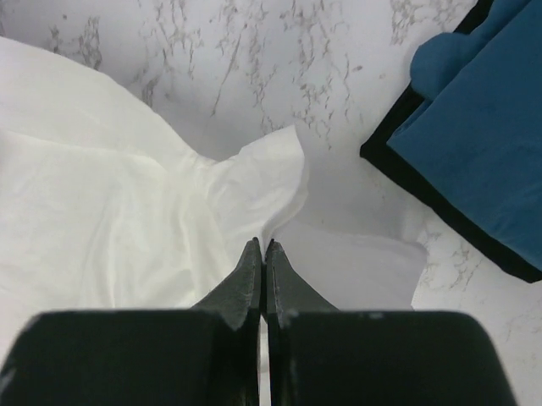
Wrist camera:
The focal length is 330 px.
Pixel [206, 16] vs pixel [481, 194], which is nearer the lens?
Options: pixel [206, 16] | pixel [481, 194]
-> pixel [481, 194]
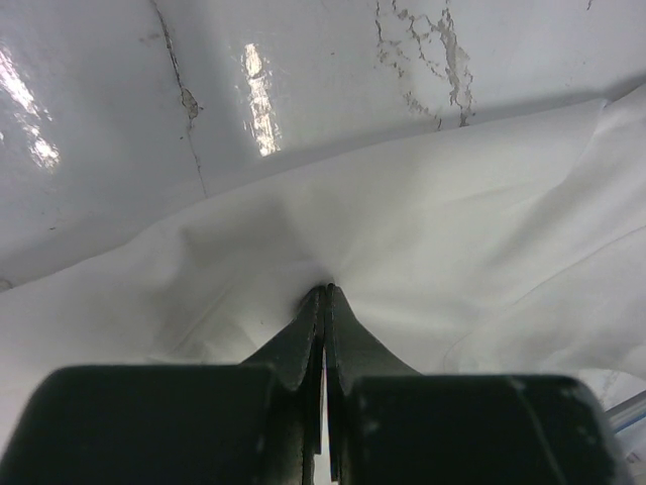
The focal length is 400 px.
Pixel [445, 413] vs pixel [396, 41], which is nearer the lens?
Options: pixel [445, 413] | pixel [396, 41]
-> pixel [445, 413]
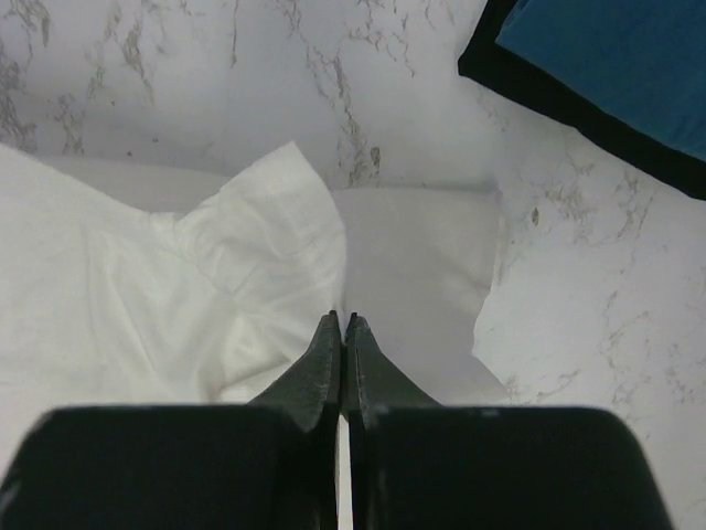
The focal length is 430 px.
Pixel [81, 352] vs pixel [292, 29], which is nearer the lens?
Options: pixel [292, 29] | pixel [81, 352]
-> pixel [292, 29]
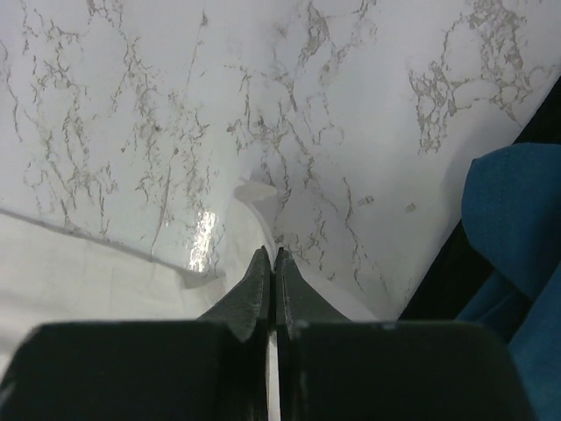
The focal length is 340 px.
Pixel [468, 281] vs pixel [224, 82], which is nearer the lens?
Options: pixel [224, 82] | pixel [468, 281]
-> pixel [468, 281]
